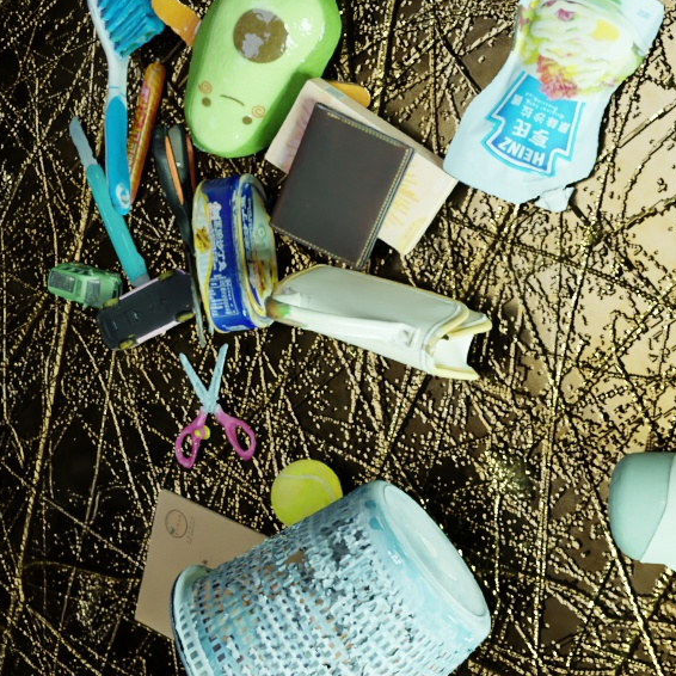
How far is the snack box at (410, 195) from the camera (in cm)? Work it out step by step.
Opposite edges: (287, 113), (435, 216)
Real span ≈ 15.8 cm
Span in pixels = √((435 − 287)² + (216 − 113)²) = 180 px
Focal length ≈ 1100 px
Distance = focal length × real span ÷ span in pixels = 1100 × 15.8 ÷ 180 = 96.6 cm
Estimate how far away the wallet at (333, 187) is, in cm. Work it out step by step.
Opposite edges: (367, 125), (307, 247)
Real span ≈ 11.8 cm
Span in pixels = √((367 − 307)² + (247 − 125)²) = 136 px
Distance = focal length × real span ÷ span in pixels = 1100 × 11.8 ÷ 136 = 95.4 cm
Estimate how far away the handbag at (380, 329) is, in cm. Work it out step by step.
Opposite edges: (266, 302), (479, 375)
Real span ≈ 18.5 cm
Span in pixels = √((479 − 266)² + (375 − 302)²) = 225 px
Distance = focal length × real span ÷ span in pixels = 1100 × 18.5 ÷ 225 = 90.4 cm
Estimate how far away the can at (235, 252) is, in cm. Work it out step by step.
Opposite edges: (230, 175), (244, 330)
Real span ≈ 14.7 cm
Span in pixels = √((244 − 230)² + (330 − 175)²) = 156 px
Distance = focal length × real span ÷ span in pixels = 1100 × 14.7 ÷ 156 = 103.7 cm
